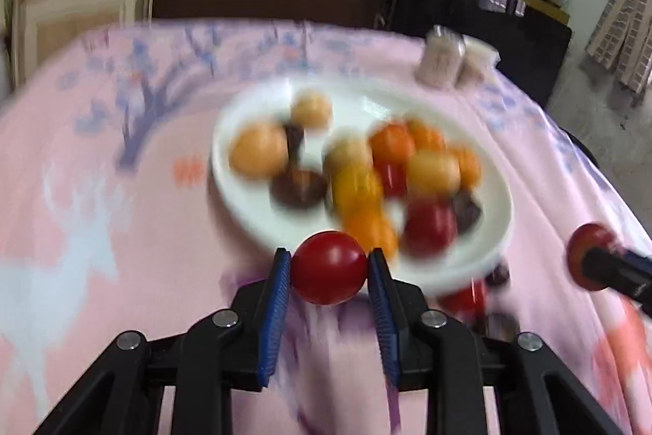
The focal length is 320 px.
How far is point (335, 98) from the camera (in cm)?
34.4
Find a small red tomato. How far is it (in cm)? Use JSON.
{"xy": [328, 265], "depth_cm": 11.4}
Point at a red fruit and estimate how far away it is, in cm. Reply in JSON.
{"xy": [391, 173], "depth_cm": 24.6}
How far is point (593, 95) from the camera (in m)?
1.161
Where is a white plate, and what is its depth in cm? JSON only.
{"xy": [363, 104], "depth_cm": 35.3}
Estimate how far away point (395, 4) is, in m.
1.011
